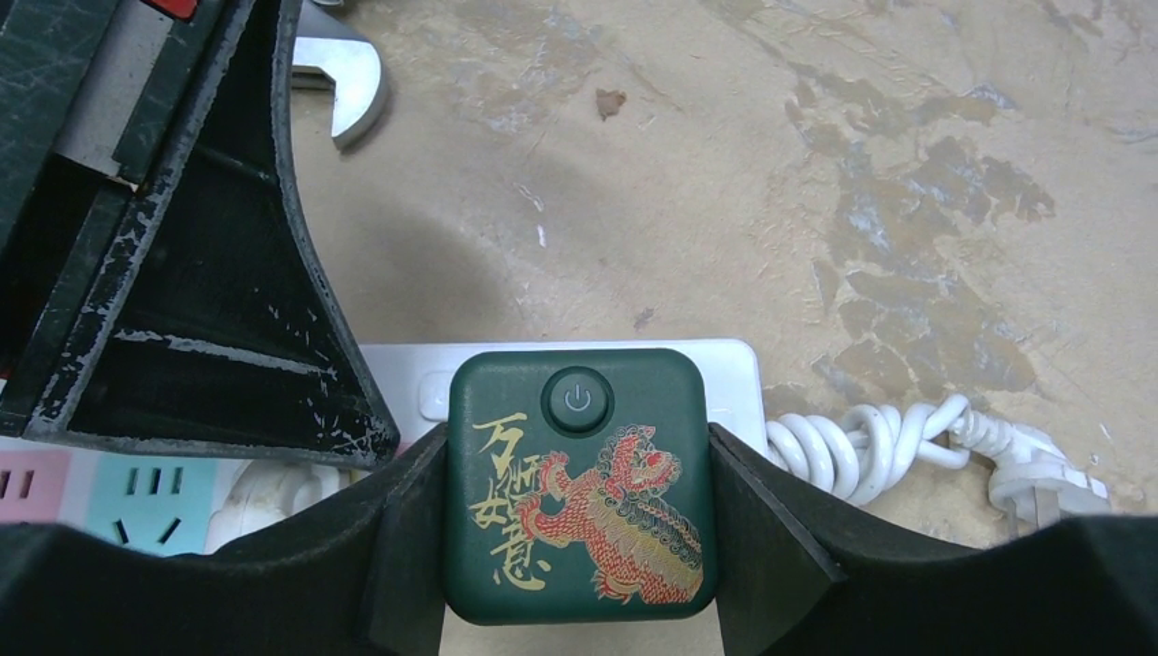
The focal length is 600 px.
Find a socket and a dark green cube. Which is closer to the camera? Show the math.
Socket: at (150, 502), depth ≈ 16.9 cm
Dark green cube: at (581, 520), depth ≈ 11.8 cm
Comparison: 11.8 < 16.9
Closer: dark green cube
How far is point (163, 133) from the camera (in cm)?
10.3
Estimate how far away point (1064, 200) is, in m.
0.262
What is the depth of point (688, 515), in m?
0.119
